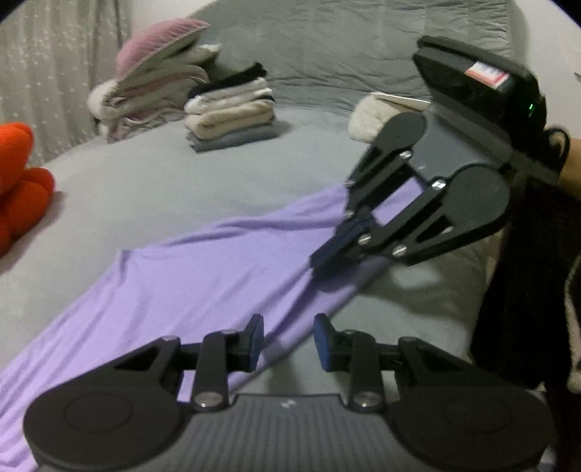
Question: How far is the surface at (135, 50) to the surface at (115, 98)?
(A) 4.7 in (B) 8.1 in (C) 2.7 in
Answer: B

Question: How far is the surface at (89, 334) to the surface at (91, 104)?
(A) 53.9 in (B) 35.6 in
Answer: A

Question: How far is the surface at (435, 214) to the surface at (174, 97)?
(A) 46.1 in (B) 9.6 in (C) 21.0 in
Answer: A

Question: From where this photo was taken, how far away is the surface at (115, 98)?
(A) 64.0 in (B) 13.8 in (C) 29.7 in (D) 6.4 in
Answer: C

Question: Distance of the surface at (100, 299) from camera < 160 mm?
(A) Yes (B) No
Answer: B

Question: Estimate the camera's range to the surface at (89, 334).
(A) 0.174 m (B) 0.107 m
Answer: A

